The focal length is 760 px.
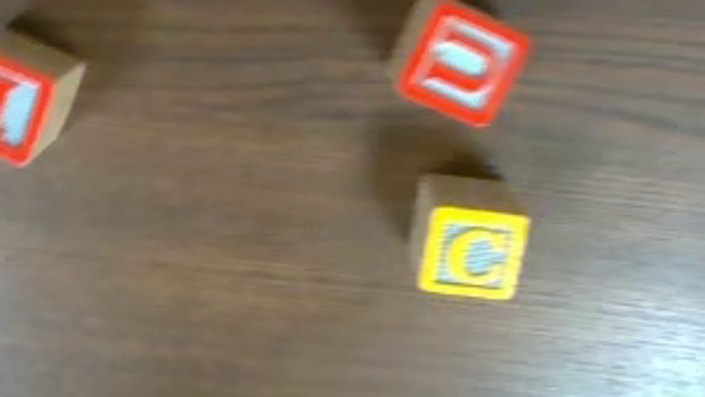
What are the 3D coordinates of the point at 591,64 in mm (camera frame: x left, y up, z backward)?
(-79, 45, -254)

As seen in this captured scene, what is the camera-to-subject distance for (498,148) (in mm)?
264

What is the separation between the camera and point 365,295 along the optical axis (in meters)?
0.28

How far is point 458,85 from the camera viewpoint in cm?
22.4

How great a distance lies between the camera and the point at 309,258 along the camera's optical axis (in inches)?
10.96

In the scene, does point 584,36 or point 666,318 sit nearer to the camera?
point 584,36

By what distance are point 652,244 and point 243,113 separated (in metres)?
0.15

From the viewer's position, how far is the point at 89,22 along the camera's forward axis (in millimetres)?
243

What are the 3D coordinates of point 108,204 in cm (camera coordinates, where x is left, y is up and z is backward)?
(8.8, -0.2, -26.8)

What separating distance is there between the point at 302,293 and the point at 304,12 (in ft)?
0.34

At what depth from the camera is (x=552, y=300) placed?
0.29 metres

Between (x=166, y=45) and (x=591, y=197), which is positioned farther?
(x=591, y=197)

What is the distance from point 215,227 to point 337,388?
0.08 metres

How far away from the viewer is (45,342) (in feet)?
0.95

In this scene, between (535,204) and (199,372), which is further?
(199,372)

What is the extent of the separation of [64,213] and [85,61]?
0.188ft

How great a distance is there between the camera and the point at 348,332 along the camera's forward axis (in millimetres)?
290

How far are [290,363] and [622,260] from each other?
0.419 feet

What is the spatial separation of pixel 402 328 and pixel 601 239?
0.08 meters

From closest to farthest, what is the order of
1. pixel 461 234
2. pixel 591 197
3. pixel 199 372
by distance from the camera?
pixel 461 234 → pixel 591 197 → pixel 199 372

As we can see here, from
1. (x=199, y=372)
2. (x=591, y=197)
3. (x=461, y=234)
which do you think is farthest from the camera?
(x=199, y=372)

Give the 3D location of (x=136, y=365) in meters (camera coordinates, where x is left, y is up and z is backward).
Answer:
(0.084, -0.064, -0.294)

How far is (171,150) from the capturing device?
0.857 ft
